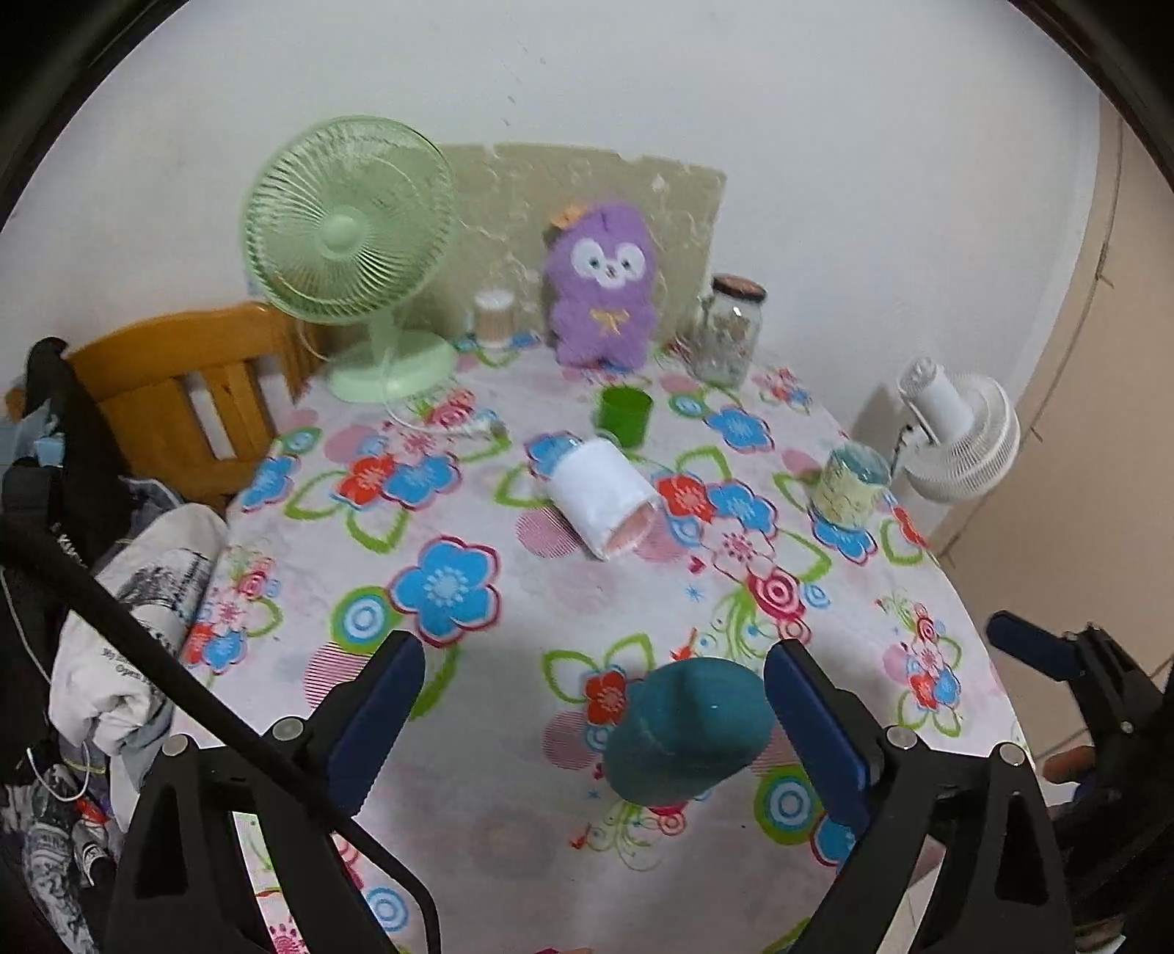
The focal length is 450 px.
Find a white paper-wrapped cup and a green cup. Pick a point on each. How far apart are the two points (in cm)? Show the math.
White paper-wrapped cup: pixel (601, 494), depth: about 31.8 cm
Green cup: pixel (625, 409), depth: about 46.2 cm
Gap in the image plane: about 9.9 cm
Depth gap = 46.2 - 31.8 = 14.4 cm
Total distance = sqrt(gap in the image plane^2 + depth gap^2) = sqrt(9.9^2 + 14.4^2) = 17.5 cm
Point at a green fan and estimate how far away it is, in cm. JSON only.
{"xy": [348, 216], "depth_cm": 28.6}
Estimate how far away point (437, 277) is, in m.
0.538
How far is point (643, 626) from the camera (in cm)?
31.1
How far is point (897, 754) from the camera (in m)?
0.063
